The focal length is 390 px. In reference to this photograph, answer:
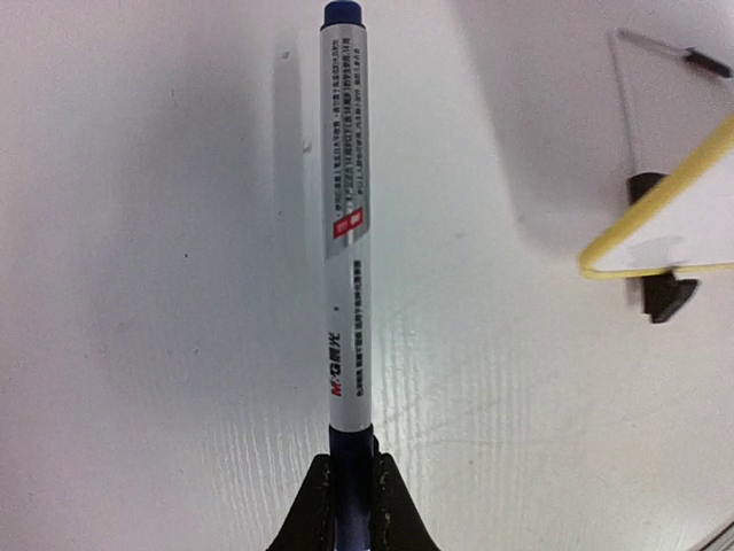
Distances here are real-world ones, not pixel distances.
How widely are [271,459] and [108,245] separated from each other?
11.1cm

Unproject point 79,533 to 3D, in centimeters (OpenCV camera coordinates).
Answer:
(-14.3, 13.6, 13.3)

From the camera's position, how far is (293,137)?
0.483ft

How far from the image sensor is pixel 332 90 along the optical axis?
0.249 ft

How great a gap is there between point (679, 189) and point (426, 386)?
119 millimetres

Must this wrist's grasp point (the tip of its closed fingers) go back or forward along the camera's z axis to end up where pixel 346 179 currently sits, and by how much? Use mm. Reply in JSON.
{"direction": "back", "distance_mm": 18}

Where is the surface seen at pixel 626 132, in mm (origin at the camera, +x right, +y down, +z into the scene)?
(147, -74, 170)

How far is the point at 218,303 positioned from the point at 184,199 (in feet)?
0.142

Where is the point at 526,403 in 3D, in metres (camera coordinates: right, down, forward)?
(0.078, 0.062, 0.161)

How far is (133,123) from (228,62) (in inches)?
1.88

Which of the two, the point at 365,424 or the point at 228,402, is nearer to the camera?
the point at 365,424

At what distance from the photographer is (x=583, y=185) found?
16.5 centimetres

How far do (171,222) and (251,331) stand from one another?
0.175 feet

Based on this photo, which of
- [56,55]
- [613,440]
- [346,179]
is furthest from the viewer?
[613,440]

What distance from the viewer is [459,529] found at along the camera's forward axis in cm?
15.8

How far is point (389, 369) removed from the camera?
0.501 ft

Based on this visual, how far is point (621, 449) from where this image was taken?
0.171m

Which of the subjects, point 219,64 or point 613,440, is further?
point 613,440

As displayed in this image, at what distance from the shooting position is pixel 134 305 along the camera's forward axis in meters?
0.139

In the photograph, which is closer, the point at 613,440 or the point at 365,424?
the point at 365,424

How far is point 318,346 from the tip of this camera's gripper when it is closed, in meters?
0.061

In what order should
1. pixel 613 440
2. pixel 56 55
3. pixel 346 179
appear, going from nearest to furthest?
1. pixel 346 179
2. pixel 56 55
3. pixel 613 440

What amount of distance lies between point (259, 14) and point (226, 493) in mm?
210

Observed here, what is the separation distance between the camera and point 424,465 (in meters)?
0.155

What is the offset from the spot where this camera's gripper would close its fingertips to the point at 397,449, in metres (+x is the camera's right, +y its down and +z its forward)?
(0.017, 0.025, 0.060)

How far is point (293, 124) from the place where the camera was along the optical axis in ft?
0.483

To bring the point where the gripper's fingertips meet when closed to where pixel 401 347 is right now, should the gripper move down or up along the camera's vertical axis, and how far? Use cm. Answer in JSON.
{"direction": "up", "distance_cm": 2.0}
